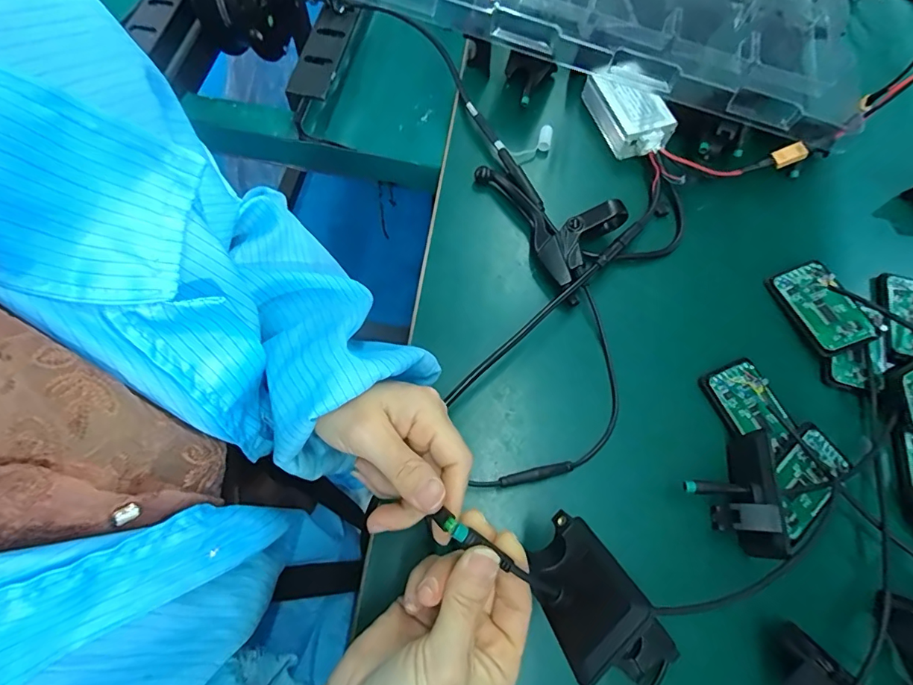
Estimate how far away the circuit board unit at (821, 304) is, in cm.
38.6
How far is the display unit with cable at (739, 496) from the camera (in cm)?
32.1
